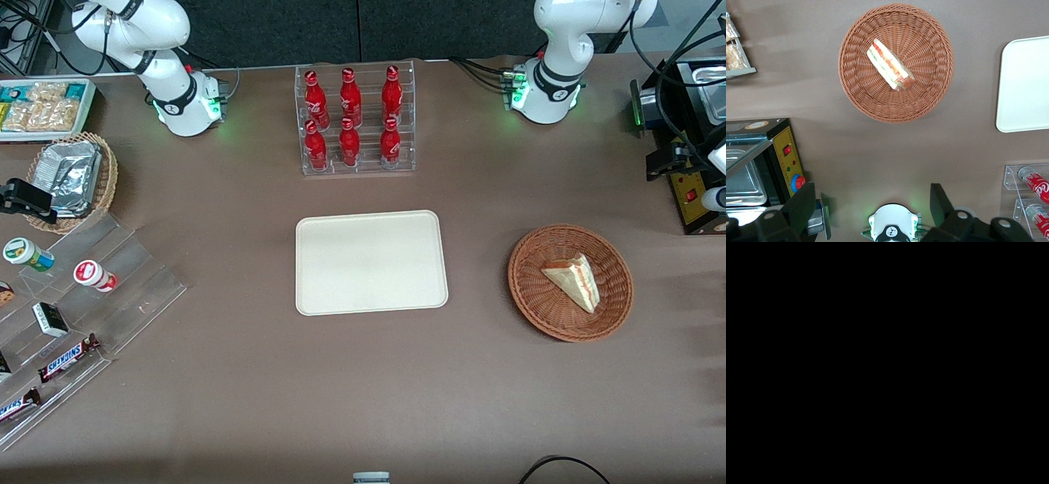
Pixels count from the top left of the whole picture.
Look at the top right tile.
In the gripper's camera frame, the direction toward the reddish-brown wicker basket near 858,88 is up.
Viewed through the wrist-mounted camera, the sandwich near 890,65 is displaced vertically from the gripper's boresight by fourteen centimetres up.
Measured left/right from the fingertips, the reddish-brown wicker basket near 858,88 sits seven centimetres to the left.
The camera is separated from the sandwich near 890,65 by forty-five centimetres.
